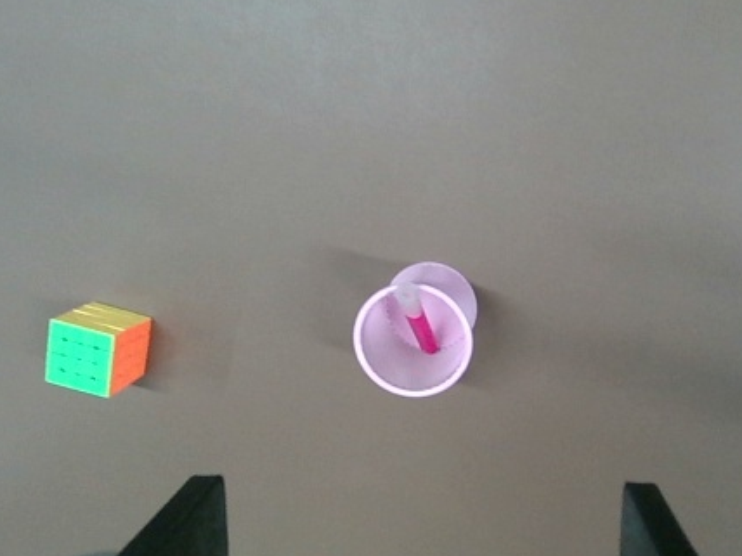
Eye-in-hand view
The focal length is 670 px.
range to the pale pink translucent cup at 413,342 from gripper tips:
43.8 centimetres
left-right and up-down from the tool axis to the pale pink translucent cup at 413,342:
left: 3.7 centimetres / down: 4.1 centimetres
